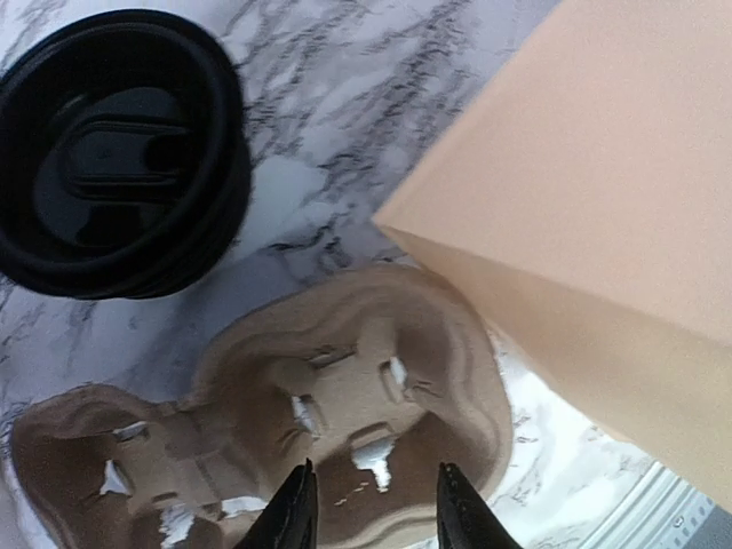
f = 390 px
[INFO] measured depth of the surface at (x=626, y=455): 18.1 cm
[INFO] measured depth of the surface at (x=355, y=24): 15.7 cm
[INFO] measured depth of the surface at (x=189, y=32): 8.9 cm
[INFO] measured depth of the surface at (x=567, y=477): 17.6 cm
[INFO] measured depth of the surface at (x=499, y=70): 16.5 cm
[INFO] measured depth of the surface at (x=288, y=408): 15.3 cm
